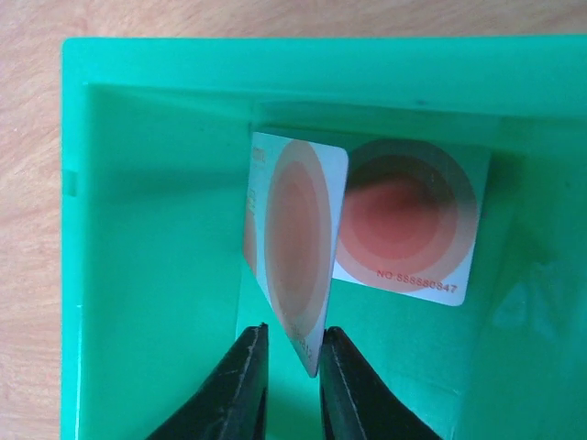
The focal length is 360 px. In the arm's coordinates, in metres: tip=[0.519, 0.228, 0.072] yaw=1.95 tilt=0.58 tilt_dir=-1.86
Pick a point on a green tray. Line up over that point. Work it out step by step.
Green tray: at (161, 114)
Spot straight below the gripper: (296, 342)
Error right in the picture ≈ -0.041 m
Error up in the picture ≈ 0.063 m
Picture right, in the arm's axes = (cos(yaw), sin(yaw)) = (cos(1.95), sin(1.95)) = (-0.370, 0.929)
Picture up, in the arm's axes = (-sin(yaw), cos(yaw)) = (-0.929, -0.370)
Move = error right × picture right + error up × picture up = -0.041 × (-0.370, 0.929) + 0.063 × (-0.929, -0.370) = (-0.043, -0.061) m
New position = tip + move = (0.519, 0.228) + (-0.043, -0.061) = (0.476, 0.167) m
Distance to move = √((-0.043)² + (-0.061)²) = 0.075 m
Lined up already (within 0.02 m)? 0.075 ≥ 0.02, so no
